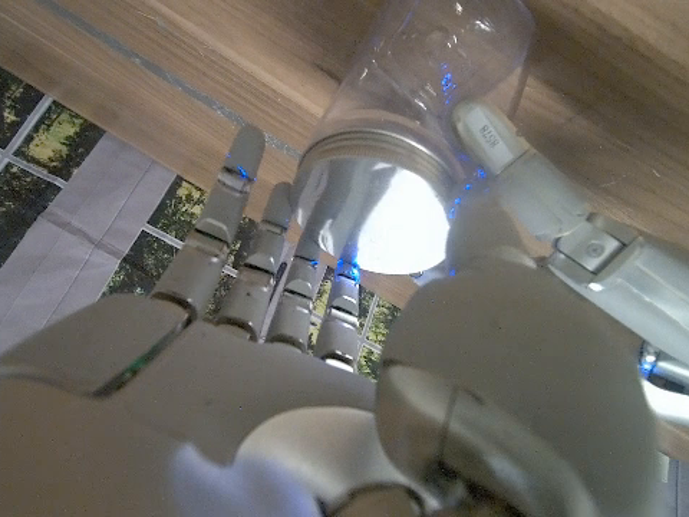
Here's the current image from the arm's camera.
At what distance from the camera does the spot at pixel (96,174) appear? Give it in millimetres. 551 millimetres
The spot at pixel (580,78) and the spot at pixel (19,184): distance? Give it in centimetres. 76.9 centimetres
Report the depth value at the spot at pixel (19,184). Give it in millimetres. 515 millimetres
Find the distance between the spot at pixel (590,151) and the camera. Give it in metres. 0.237 metres
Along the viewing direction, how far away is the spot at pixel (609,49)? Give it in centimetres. 18.9 centimetres
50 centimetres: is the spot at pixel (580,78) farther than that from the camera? No
